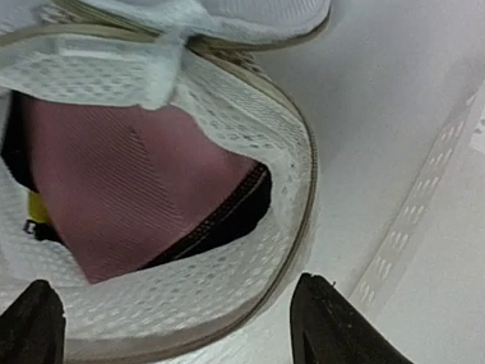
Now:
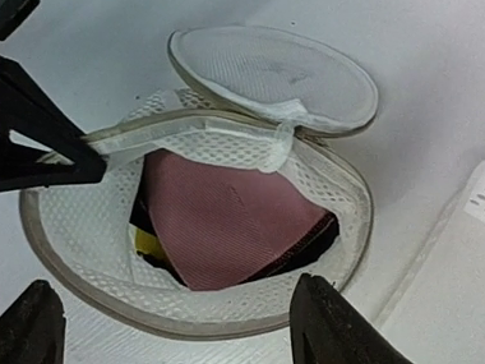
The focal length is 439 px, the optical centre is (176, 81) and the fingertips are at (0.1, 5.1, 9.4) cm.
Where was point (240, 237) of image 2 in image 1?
[143, 204]
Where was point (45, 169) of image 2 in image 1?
out of view
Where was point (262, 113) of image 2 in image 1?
[140, 20]
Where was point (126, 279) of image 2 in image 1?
out of view
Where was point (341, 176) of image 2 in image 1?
[267, 110]
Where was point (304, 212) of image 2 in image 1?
[224, 164]
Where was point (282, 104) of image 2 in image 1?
[169, 3]
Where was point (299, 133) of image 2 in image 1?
[198, 46]
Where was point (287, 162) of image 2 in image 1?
[178, 92]
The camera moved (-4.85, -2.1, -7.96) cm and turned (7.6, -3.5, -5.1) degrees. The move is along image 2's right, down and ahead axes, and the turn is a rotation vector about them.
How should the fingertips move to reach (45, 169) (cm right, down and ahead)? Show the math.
In image 1: out of view, so can't triangulate
Depth ≈ 22.9 cm
Right of the camera ≈ -7.1 cm
Down from the camera ≈ 4.8 cm
Offset = (right, down, depth) − fingertips = (-7.1, 4.8, 22.9) − (0.1, 5.1, 9.4) = (-7.2, -0.3, 13.5) cm
If I closed now, would that point be between the fingertips? no
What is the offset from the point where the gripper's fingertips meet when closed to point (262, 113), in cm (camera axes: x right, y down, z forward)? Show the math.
In image 1: (140, 20)
Lens distortion: small
With the camera's turn undone = (140, 20) rotated by (-7.6, 3.5, 5.1) degrees = (170, 77)
Shift in x = 170 − 262 = -92 px
Pixels from centre = 170 − 176 = -6 px
Depth = (focal length × move right − pixels from centre × move ahead) ÷ shift = (439 × (-4.85) − (-6) × (-7.96)) ÷ (-92) = (-2129.15 − 47.76) ÷ (-92) = -2176.91 ÷ (-92) = 23.7 cm
Right of the camera = (x − centre x) × depth ÷ focal length = (262 − 176) × 23.7 ÷ 439 = 4.6 cm
Down from the camera = (y − centre y) × depth ÷ focal length = (113 − 81) × 23.7 ÷ 439 = 1.7 cm
Offset = (right, down, depth) − fingertips = (4.6, 1.7, 23.7) − (0.1, 5.1, 9.4) = (4.5, -3.4, 14.3) cm
If I closed now, would that point be between the fingertips? no
